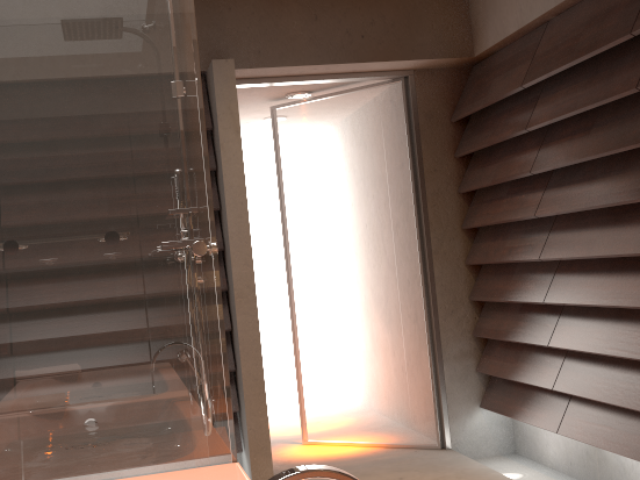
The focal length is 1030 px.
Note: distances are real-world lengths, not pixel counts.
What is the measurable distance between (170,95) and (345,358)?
307 cm

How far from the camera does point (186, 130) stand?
294 centimetres

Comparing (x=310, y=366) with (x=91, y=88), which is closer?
(x=91, y=88)

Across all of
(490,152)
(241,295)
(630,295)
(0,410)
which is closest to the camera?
(0,410)

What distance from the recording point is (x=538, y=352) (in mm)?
4740

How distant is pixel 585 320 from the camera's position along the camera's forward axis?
4195 millimetres

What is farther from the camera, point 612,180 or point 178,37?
point 612,180

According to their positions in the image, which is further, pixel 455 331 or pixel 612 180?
pixel 455 331

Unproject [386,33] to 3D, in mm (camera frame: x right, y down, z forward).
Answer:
(331, -1032, 5125)

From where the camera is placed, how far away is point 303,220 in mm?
5900

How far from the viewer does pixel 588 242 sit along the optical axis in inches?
159

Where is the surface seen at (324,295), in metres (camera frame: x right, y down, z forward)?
(0.03, 0.32, 5.83)

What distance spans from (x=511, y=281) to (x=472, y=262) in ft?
1.36

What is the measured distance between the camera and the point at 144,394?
289 cm

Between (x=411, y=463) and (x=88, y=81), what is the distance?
2.92 meters

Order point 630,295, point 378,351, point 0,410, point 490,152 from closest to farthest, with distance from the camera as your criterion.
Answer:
point 0,410, point 630,295, point 490,152, point 378,351

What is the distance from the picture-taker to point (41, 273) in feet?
9.34

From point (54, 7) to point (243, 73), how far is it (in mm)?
2253

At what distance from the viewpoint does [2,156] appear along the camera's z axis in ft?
9.33

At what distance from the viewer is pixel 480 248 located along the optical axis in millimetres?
5272

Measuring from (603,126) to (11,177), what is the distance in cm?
221

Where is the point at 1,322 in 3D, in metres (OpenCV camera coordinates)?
(-0.86, 0.22, 2.82)

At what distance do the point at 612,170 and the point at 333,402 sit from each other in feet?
8.22
